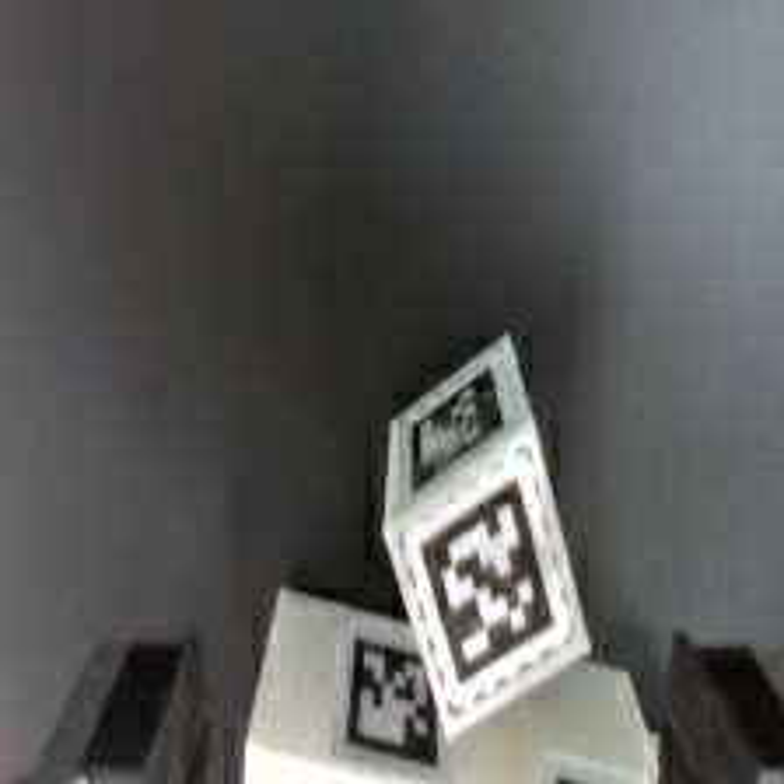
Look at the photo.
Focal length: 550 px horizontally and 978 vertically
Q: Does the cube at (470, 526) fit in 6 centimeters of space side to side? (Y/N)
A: Y
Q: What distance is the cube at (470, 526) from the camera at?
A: approximately 10.4 centimeters
